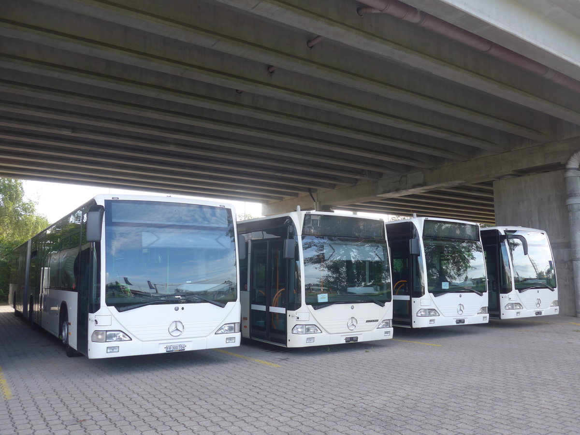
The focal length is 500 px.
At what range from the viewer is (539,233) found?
49.8 ft

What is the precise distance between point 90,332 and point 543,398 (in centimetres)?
647

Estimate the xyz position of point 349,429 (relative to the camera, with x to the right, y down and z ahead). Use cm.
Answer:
(61, 218, 513)

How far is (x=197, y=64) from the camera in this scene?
1227 cm

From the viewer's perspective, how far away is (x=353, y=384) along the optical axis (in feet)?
23.9

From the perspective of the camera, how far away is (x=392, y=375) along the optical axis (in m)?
7.91

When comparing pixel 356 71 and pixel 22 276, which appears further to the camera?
pixel 22 276

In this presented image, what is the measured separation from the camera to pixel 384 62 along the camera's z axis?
1360cm

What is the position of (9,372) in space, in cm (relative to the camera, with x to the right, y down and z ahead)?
(-466, 257, 830)

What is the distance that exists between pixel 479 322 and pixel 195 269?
305 inches

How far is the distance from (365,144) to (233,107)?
734 centimetres

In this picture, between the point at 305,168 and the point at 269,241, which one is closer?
the point at 269,241

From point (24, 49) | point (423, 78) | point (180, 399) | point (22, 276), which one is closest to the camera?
point (180, 399)

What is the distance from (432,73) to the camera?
12477 millimetres

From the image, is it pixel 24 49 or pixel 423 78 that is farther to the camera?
pixel 423 78

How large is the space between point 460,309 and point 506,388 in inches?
213

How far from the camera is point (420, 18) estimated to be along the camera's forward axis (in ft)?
33.2

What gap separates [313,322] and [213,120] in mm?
9370

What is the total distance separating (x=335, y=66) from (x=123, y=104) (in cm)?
661

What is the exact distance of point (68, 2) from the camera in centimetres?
939

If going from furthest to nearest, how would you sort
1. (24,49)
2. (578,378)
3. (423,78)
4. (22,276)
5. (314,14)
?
(22,276) → (423,78) → (24,49) → (314,14) → (578,378)

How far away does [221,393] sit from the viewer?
6789mm

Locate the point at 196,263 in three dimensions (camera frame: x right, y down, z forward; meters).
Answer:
(-1.60, 0.78, 8.58)
